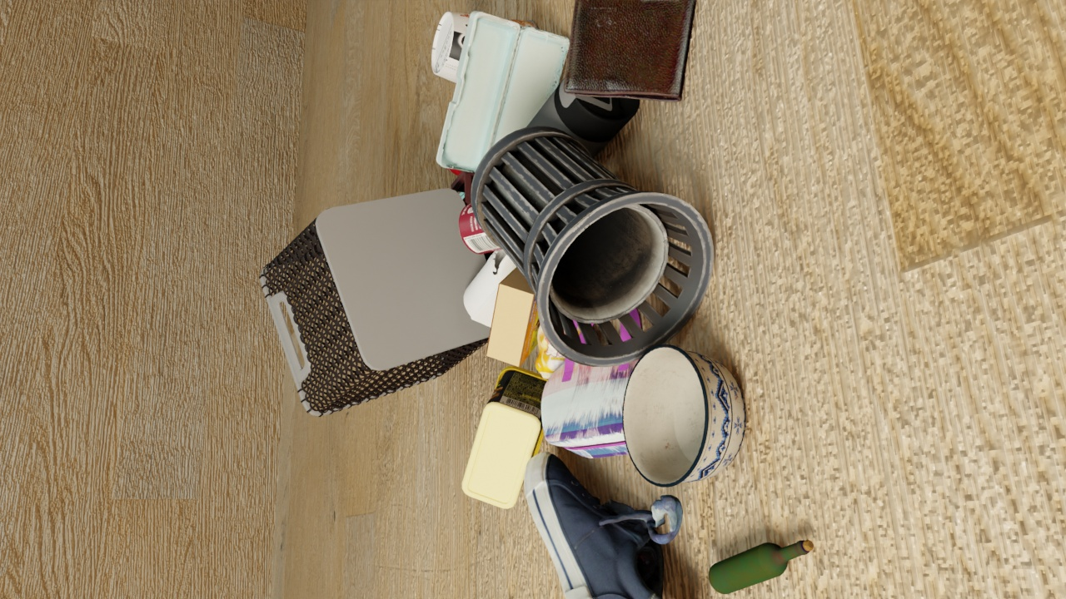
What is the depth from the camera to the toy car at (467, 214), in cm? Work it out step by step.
Opposite edges: (458, 171), (488, 254)
Physical span across the view: about 12.9 cm
Span in the image = sqrt((488 - 458)^2 + (254 - 171)^2) = 88 px
Focal length: about 760 px
Depth = focal length * physical span / span in the image = 760 * 12.9 / 88 = 111.4 cm
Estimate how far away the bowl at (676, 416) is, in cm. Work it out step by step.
Opposite edges: (672, 345), (672, 486)
Physical span across the view: about 11.8 cm
Span in the image = 486 - 345 = 141 px
Depth = focal length * physical span / span in the image = 760 * 11.8 / 141 = 63.6 cm
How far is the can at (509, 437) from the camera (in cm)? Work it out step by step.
Opposite edges: (528, 371), (488, 504)
Physical span across the view: about 16.1 cm
Span in the image = sqrt((528 - 488)^2 + (504 - 371)^2) = 139 px
Depth = focal length * physical span / span in the image = 760 * 16.1 / 139 = 88.0 cm
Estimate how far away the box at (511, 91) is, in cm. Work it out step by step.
Opposite edges: (473, 12), (473, 172)
Physical span across the view: about 20.7 cm
Span in the image = 172 - 12 = 160 px
Depth = focal length * physical span / span in the image = 760 * 20.7 / 160 = 98.3 cm
